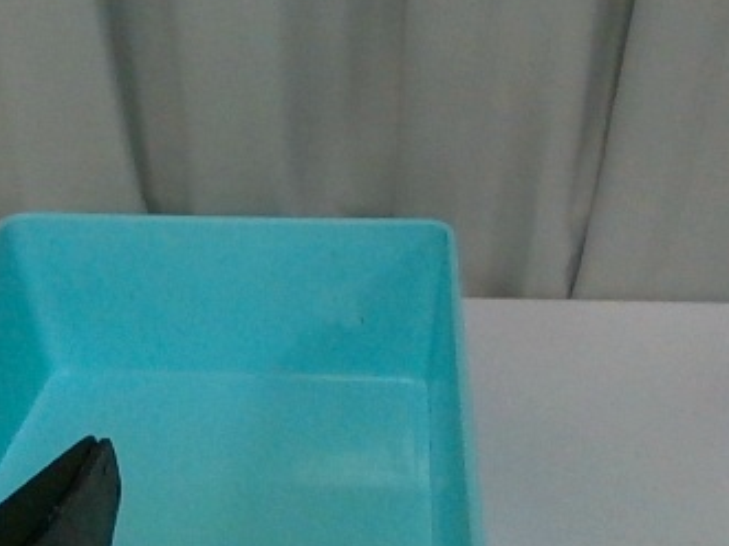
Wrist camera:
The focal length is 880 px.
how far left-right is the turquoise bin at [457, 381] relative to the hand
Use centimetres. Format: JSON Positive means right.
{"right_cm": 2.3}
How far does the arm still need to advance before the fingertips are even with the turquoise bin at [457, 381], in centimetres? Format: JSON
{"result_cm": 20.2}
